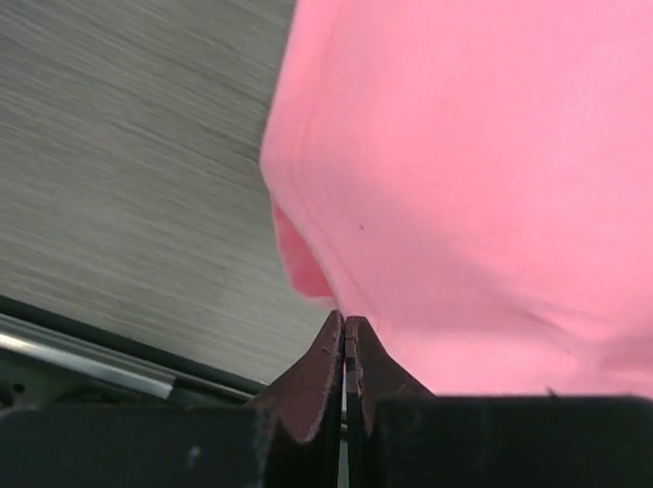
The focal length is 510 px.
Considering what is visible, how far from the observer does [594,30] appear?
27.7 cm

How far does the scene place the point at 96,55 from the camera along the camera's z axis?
10.65 inches

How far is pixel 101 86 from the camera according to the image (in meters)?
0.274

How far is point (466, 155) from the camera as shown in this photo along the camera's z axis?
29.6cm

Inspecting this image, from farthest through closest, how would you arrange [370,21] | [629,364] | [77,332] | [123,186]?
[629,364] > [77,332] > [123,186] > [370,21]

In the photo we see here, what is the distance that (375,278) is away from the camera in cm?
30.8

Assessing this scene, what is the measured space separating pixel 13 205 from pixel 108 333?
0.290 ft

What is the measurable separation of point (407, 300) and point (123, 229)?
0.172 metres

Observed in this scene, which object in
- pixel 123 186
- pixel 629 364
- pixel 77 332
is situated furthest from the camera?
pixel 629 364

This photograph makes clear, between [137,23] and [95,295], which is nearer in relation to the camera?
[137,23]

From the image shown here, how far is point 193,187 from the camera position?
292mm

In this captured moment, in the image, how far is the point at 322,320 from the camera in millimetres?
319

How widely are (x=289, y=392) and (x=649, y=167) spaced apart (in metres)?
0.317

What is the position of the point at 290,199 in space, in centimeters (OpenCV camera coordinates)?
(-2.1, -2.6, 29.8)

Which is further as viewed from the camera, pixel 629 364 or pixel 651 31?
pixel 629 364

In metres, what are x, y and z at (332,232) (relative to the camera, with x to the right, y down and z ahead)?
(0.004, -0.007, 0.303)

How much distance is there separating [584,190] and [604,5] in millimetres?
105

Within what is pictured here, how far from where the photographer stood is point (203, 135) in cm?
28.5

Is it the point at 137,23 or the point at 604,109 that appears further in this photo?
the point at 604,109

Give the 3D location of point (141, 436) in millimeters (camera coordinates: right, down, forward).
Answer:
(-12, 12, 33)

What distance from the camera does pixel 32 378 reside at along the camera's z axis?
306 millimetres

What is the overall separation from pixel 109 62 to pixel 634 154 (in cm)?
31.1

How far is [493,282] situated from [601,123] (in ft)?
0.383
